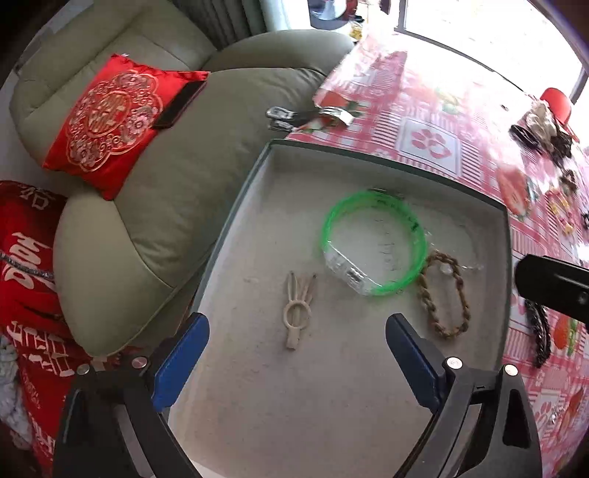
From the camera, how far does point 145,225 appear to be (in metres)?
0.323

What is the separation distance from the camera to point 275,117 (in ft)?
0.795

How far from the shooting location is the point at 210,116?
0.370 metres

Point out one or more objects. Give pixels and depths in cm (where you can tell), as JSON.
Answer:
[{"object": "shallow grey tray", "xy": [508, 257]}, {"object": "red-and-white checked tablecloth", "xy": [427, 110], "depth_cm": 20.8}, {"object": "beige clip", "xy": [297, 314], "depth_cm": 14.8}, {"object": "black beaded bracelet", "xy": [539, 331]}]

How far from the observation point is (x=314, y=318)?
148mm

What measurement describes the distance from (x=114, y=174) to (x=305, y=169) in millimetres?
475

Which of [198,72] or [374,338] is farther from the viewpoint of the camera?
[198,72]

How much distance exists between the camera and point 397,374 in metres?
0.128

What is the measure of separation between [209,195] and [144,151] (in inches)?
9.70

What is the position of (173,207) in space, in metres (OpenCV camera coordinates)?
(-0.201, -0.070, 0.326)

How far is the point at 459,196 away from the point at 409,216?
1.97 inches

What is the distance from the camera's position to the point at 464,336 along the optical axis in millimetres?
127

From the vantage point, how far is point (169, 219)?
0.323 meters

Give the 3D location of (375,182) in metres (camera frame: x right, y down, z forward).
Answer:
(0.063, -0.055, 0.169)

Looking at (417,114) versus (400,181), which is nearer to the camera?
(400,181)

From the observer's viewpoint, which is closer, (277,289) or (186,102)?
(277,289)

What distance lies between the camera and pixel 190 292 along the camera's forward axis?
0.372 m

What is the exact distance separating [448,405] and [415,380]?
2.7 centimetres
